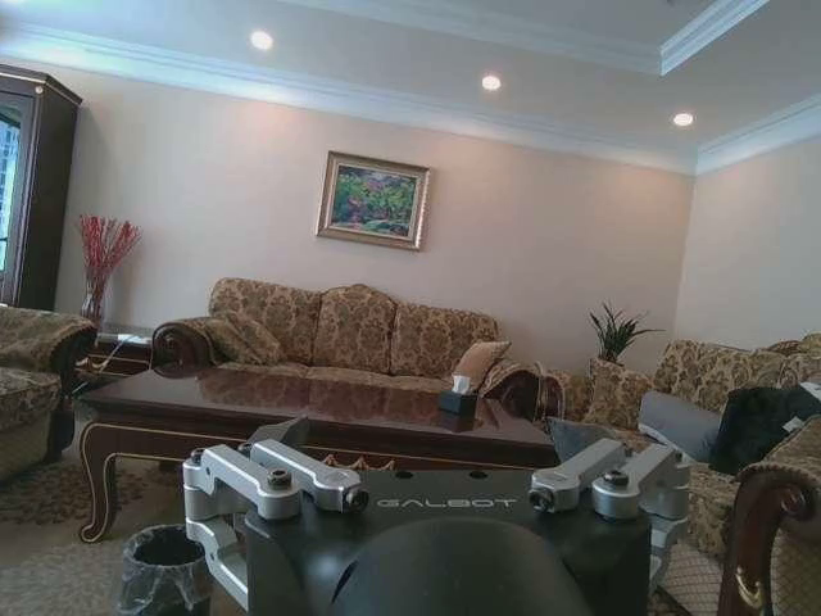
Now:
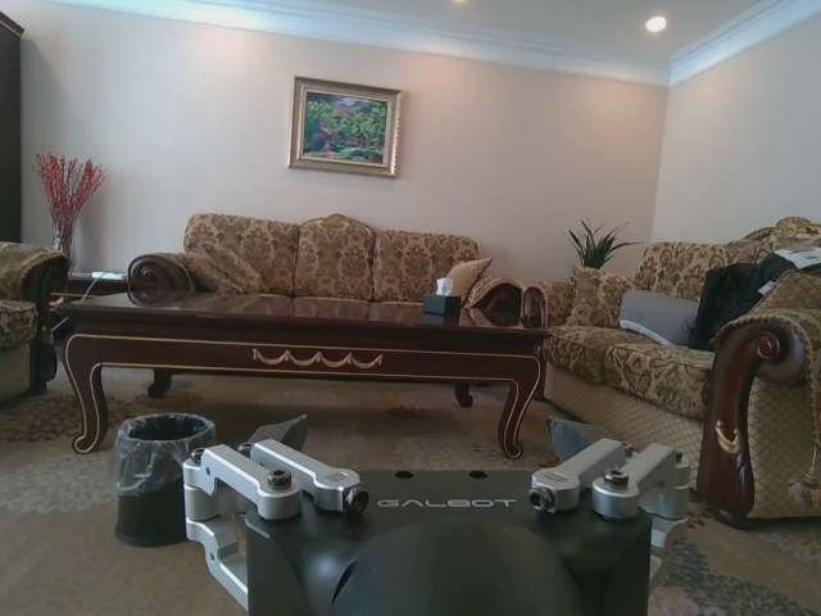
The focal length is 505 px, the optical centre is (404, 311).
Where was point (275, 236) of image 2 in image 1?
[297, 304]
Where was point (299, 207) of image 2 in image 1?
[323, 274]
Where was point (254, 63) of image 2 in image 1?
[291, 136]
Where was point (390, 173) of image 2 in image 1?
[414, 247]
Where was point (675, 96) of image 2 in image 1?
[701, 186]
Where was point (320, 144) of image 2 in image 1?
[348, 215]
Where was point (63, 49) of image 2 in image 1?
[115, 117]
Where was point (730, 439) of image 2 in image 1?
[752, 591]
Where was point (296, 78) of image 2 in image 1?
[330, 152]
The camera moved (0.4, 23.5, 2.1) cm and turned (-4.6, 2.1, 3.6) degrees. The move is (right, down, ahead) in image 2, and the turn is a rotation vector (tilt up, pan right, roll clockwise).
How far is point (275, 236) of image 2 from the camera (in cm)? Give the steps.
In image 1: (297, 304)
Lens distortion: small
Without the rotation = (297, 304) rotated by (4.6, -2.1, -3.6) degrees = (276, 271)
Shift in y = 271 - 236 = 35 px
Pixels from centre = 271 - 311 = -40 px
Depth = (focal length * move down - pixels from centre * move ahead) / shift = (505 * 23.5 - (-40) * 2.1) / 35 = (11867.5 - (-84)) / 35 = 11951.5 / 35 = 341.5 cm
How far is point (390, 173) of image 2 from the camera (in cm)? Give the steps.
In image 1: (414, 247)
Lens distortion: small
Without the rotation = (414, 247) rotated by (4.6, -2.1, -3.6) degrees = (390, 205)
Shift in y = 205 - 173 = 32 px
Pixels from centre = 205 - 311 = -106 px
Depth = (focal length * move down - pixels from centre * move ahead) / shift = (505 * 23.5 - (-106) * 2.1) / 32 = (11867.5 - (-222.6)) / 32 = 12090.1 / 32 = 377.8 cm
